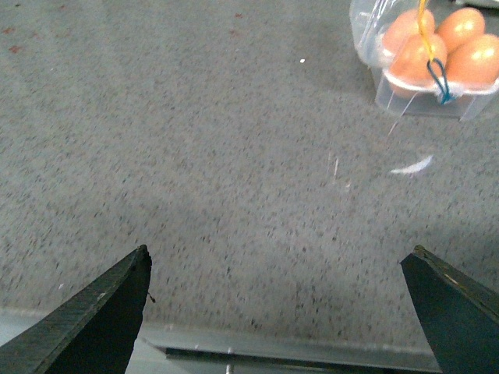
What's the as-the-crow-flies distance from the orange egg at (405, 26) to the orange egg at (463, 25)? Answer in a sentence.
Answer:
The straight-line distance between the orange egg at (405, 26) and the orange egg at (463, 25) is 51 millimeters.
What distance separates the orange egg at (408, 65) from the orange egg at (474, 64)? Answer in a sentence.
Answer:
Measured point to point, the orange egg at (408, 65) and the orange egg at (474, 64) are 48 millimeters apart.
